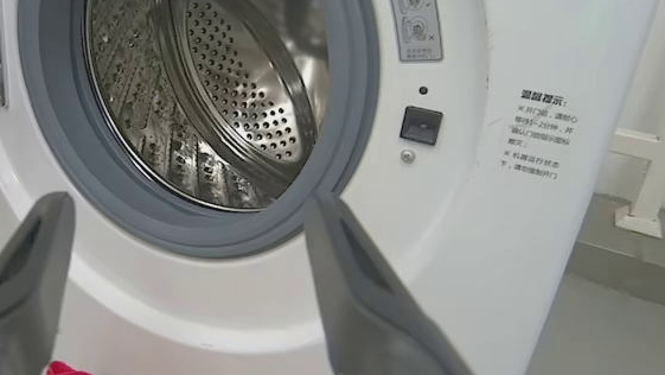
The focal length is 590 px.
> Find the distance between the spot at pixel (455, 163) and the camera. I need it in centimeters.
Approx. 38.1 centimeters.
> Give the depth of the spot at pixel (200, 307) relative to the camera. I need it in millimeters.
Approx. 504 millimeters.
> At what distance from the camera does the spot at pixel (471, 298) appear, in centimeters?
Approx. 39.4 centimeters.
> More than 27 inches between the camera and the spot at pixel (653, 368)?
Yes.
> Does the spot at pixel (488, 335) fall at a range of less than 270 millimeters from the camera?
No.
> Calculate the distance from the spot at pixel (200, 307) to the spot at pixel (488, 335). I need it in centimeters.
Approx. 23.2 centimeters.
